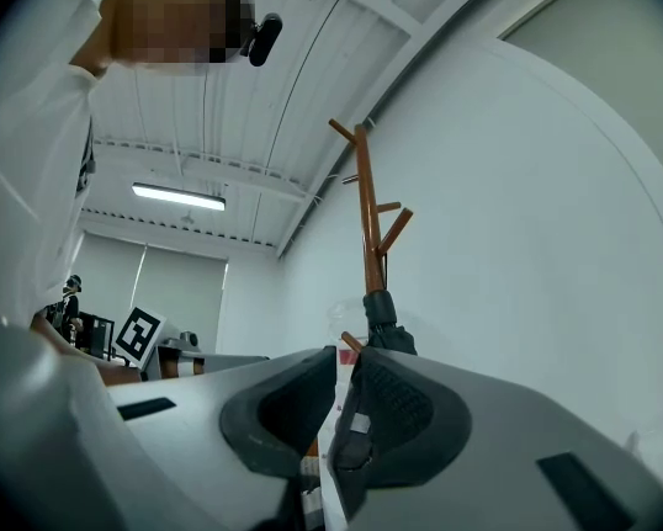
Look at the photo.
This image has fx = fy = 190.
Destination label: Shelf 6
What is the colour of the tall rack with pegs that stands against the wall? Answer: Brown
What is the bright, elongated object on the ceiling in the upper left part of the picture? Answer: A ceiling light
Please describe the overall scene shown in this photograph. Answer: The photograph looks upward into a white room with a corrugated ceiling, past the grey and black jaws of a gripper in the foreground. A wooden coat stand rises near the right-hand wall, and a person in white clothing, whose face is pixelated, is at the left. A block bearing a black-and-white square marker and other equipment are visible in front of covered windows in the background.
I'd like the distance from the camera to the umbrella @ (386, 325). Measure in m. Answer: 0.22 m
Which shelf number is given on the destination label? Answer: The destination label gives shelf number 6.
